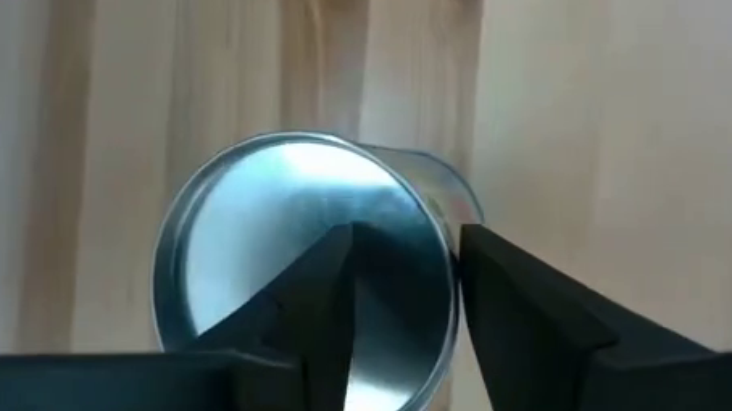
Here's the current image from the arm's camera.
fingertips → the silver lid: 3 centimeters
